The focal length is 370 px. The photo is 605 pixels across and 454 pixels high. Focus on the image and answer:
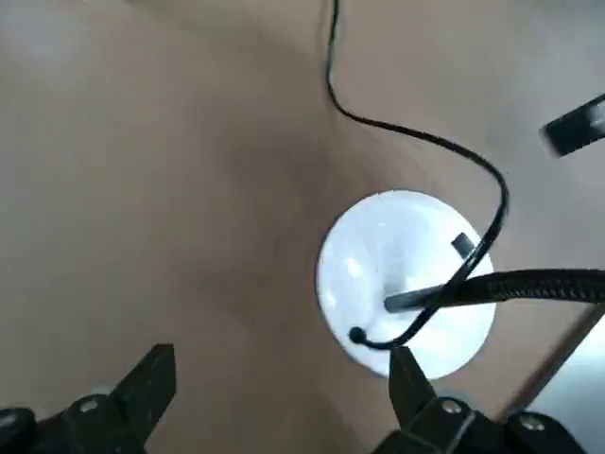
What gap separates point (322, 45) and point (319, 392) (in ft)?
0.915

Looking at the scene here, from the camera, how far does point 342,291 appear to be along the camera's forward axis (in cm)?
25.8

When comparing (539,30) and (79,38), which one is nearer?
(79,38)

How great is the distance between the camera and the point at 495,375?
0.884 feet

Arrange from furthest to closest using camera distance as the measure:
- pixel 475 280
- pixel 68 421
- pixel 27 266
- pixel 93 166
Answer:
pixel 93 166 → pixel 27 266 → pixel 475 280 → pixel 68 421

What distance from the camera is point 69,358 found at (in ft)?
0.720

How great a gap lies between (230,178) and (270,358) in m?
0.131

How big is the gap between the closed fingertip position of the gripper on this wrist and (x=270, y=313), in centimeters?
9.5

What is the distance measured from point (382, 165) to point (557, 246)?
16.7cm

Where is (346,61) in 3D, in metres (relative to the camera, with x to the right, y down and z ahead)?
(0.037, -0.149, 0.318)

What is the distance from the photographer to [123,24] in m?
0.286

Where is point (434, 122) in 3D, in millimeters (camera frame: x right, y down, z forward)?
(114, -96, 319)

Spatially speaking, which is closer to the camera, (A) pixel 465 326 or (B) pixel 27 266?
(B) pixel 27 266

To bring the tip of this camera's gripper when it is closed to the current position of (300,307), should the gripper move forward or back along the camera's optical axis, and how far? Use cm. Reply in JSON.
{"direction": "forward", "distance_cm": 9.9}

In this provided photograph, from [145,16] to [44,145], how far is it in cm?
13.1

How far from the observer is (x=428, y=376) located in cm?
25.7

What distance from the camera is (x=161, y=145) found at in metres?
0.267

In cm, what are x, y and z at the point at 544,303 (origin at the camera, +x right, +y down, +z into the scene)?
(19.4, 5.7, 29.5)

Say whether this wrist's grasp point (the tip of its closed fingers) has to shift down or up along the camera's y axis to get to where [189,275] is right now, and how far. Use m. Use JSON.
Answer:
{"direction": "up", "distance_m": 0.021}

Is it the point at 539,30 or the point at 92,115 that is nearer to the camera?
the point at 92,115

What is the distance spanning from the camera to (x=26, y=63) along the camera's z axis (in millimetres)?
263

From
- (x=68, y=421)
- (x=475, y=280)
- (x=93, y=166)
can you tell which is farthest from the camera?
(x=93, y=166)

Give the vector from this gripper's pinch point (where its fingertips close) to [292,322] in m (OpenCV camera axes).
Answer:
(0.000, 0.011, 0.095)

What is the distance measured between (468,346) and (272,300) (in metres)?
0.148

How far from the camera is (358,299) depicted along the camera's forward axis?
0.847ft

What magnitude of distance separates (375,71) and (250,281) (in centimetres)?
21.3

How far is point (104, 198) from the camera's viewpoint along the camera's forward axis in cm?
24.9
